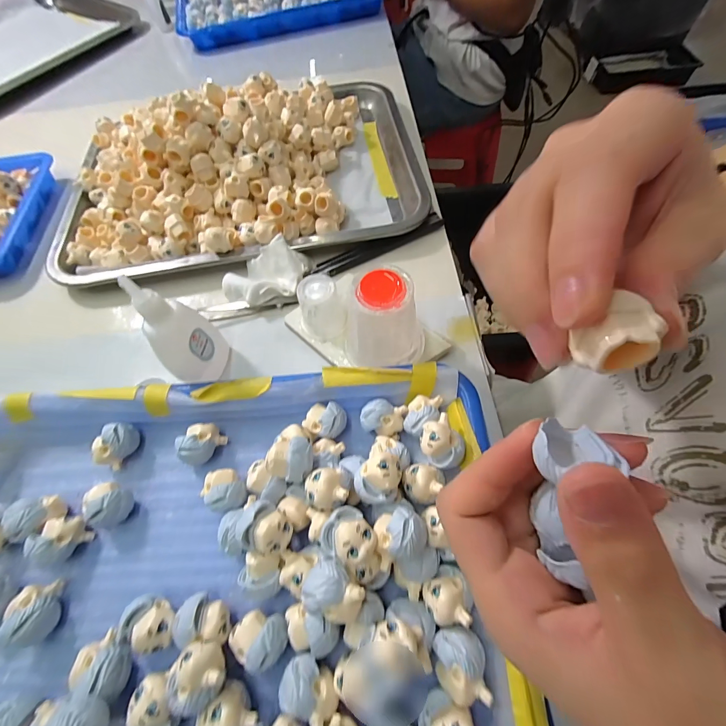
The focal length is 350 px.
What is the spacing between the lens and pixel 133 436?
237 millimetres

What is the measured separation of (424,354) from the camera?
9.94 inches

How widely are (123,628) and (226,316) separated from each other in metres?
0.210

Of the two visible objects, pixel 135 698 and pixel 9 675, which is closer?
pixel 135 698

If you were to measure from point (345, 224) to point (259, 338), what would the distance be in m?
0.144

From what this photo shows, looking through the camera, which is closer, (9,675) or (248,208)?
(9,675)

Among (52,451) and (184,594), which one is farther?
(52,451)

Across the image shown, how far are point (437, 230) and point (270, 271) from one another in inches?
6.16

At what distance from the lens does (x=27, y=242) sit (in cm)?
35.8

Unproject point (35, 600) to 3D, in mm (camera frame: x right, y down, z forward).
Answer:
(-176, 127, 187)

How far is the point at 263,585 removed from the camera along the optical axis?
0.180 meters

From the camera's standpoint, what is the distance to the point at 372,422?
21.7 centimetres

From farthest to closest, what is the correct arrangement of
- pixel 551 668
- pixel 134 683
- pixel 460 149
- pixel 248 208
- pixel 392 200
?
pixel 460 149
pixel 392 200
pixel 248 208
pixel 134 683
pixel 551 668

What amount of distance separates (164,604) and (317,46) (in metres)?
0.728

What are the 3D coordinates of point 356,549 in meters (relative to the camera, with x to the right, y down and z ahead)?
(-0.003, 0.087, 0.163)

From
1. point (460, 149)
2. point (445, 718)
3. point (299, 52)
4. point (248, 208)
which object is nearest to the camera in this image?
point (445, 718)

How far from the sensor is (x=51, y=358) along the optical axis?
28.6 centimetres

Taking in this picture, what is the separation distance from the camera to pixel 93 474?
23.4 cm

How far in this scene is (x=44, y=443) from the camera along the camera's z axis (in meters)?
0.240

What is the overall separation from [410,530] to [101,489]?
0.612 feet

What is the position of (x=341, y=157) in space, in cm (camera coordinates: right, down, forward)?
(-2.4, -22.6, 38.2)

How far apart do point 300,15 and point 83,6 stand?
16.21 inches

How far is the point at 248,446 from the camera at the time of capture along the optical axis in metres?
0.237
